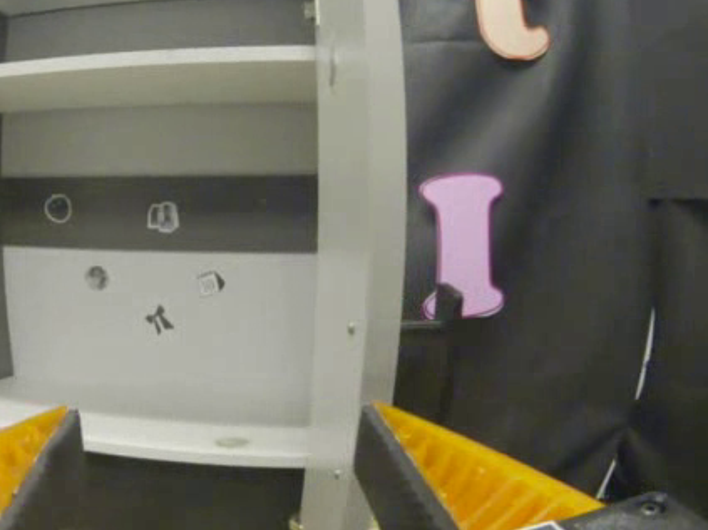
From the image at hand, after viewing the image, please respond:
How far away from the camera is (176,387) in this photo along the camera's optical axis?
28.95 inches

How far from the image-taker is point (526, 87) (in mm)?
769

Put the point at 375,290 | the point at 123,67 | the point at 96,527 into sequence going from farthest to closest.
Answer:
the point at 96,527, the point at 123,67, the point at 375,290

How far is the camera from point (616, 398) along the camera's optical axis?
882 mm

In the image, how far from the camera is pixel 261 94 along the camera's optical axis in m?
0.608

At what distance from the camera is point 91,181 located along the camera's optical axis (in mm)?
669

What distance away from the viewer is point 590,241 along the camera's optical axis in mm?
823

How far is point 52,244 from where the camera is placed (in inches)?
26.68

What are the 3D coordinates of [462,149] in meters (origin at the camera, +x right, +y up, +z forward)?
(0.168, 0.188, 0.775)

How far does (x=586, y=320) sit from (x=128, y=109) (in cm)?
80.4

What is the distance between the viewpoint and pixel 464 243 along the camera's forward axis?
2.597 ft

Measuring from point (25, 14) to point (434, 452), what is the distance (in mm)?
826

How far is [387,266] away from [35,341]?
0.703 metres

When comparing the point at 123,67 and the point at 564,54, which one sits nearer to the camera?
the point at 123,67

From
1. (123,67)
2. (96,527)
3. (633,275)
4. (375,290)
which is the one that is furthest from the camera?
(633,275)

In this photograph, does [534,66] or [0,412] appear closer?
[0,412]

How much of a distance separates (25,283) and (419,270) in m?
0.583

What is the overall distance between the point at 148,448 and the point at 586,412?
739 mm

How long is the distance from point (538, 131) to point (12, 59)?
80.5cm

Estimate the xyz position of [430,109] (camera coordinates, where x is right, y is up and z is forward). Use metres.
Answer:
(0.120, 0.249, 0.748)

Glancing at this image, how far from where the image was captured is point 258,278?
2.367 ft

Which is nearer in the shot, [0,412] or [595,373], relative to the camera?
[0,412]

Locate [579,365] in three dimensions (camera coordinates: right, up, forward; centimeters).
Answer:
(39.5, -19.8, 85.7)
